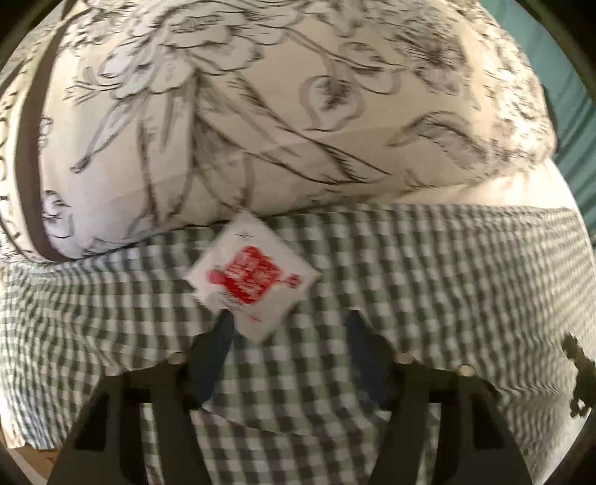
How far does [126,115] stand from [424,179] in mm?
233

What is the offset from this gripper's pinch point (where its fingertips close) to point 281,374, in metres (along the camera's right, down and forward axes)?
(-0.006, 0.053, 0.023)

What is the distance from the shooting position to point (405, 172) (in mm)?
151

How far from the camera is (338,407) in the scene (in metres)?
0.14

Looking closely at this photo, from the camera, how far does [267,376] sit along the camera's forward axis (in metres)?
0.15

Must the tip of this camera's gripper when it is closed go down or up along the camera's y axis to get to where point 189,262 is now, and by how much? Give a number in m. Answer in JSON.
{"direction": "up", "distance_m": 0.029}

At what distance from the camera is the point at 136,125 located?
110 mm

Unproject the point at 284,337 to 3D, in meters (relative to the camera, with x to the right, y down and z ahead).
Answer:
(-0.004, 0.061, 0.163)

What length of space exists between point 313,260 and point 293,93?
123 millimetres

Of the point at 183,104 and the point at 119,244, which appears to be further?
the point at 119,244

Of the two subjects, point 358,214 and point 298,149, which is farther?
point 358,214

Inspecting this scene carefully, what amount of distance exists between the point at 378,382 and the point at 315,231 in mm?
132

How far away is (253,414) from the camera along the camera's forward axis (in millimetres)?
142

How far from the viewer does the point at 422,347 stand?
0.525ft

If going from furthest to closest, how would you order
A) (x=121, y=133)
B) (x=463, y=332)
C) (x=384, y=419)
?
(x=463, y=332), (x=384, y=419), (x=121, y=133)

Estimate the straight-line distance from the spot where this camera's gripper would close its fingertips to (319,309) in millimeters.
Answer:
46

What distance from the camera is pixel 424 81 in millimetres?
120

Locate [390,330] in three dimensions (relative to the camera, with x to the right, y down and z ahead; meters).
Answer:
(0.081, 0.060, 0.166)

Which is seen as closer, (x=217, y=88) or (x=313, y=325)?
(x=217, y=88)

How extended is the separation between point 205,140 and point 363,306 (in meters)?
0.16

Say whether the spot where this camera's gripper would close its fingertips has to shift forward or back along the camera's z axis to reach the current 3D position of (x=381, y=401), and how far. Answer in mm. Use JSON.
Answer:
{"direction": "back", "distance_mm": 66}

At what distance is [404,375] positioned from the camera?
68mm

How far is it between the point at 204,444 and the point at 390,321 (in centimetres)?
18.2

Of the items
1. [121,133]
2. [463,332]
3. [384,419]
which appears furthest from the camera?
[463,332]

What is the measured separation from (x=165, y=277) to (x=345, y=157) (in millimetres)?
165

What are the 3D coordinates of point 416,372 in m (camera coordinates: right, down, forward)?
(0.047, 0.044, 0.068)

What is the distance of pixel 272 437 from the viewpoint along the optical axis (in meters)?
0.13
